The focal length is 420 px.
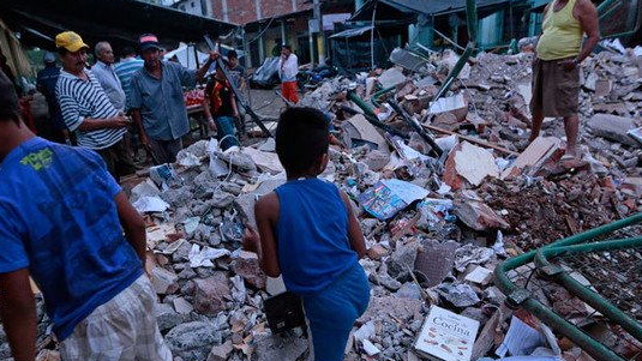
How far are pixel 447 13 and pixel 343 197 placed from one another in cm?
1408

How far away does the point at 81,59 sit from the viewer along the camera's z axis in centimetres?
350

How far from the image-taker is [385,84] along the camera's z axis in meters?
8.42

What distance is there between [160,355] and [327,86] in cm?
997

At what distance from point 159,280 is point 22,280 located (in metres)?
1.57

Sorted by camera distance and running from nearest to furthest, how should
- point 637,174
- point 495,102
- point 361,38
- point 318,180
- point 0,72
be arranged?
point 0,72
point 318,180
point 637,174
point 495,102
point 361,38

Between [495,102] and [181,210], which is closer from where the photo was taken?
[181,210]

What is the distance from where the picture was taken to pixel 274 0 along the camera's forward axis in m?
35.2

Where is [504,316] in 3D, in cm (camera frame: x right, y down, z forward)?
(104, 77, 238)

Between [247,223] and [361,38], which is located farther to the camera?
[361,38]

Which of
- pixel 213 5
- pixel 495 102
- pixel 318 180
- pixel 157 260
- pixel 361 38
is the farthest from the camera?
pixel 213 5

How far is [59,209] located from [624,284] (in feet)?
8.84

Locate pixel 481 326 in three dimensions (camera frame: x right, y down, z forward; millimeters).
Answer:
(924, 848, 2414)

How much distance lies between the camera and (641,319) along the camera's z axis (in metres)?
2.09

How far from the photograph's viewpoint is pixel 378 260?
10.1 feet

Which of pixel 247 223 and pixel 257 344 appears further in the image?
pixel 247 223

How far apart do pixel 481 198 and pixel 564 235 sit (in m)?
0.72

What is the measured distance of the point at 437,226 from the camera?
3490mm

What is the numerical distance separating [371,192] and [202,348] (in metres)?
2.14

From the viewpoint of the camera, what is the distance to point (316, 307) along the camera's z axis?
1.62 m

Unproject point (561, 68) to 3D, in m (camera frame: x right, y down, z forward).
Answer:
(2.46, -1.14, 4.45)

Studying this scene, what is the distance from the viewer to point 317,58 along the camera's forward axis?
77.8ft

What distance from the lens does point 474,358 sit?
222 centimetres
